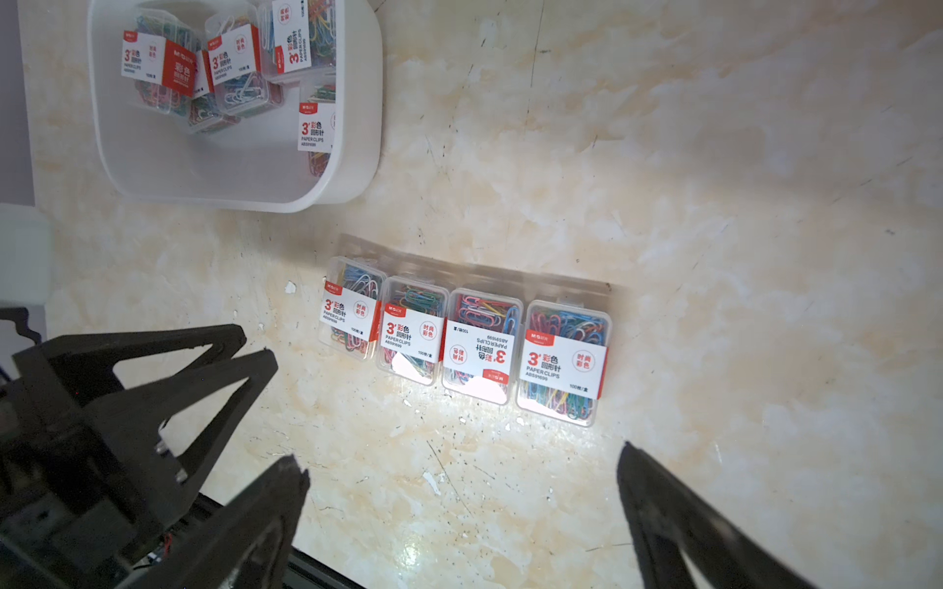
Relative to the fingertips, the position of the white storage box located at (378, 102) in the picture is higher.
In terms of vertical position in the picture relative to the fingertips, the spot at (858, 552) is further down.
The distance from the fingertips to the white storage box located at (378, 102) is 0.24 metres.
